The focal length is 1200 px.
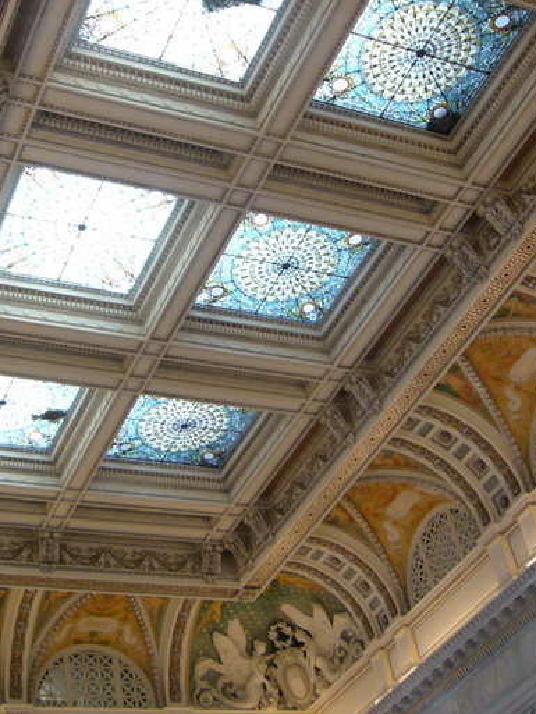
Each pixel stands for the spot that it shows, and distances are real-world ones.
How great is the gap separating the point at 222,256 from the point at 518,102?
10.1ft

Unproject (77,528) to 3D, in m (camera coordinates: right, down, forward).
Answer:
(-2.29, 2.05, 14.42)

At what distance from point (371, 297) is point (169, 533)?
14.3ft

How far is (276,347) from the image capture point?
12717 millimetres

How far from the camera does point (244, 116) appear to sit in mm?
10060

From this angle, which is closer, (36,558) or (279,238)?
(279,238)

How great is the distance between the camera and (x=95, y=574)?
47.8 feet

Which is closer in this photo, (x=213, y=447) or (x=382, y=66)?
(x=382, y=66)

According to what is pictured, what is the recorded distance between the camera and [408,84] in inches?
410

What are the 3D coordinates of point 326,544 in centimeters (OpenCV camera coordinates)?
(76, 243, 1562)

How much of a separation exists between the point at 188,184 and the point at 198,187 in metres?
0.09

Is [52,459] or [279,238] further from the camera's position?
[52,459]

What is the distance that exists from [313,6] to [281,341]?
4.27 meters

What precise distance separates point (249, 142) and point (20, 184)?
6.83 feet

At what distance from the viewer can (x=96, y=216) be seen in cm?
1099

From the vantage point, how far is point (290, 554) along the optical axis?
15.2 m

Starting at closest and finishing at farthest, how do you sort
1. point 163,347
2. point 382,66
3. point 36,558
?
1. point 382,66
2. point 163,347
3. point 36,558

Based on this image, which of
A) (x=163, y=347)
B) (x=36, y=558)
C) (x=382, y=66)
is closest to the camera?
(x=382, y=66)

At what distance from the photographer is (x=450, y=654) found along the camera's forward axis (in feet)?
45.3

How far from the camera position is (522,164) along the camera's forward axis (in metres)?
11.1

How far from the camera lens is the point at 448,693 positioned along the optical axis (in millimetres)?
14096

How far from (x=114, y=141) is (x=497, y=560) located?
6.75 metres

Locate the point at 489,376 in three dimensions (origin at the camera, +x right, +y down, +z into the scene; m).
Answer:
(2.51, 0.22, 13.57)
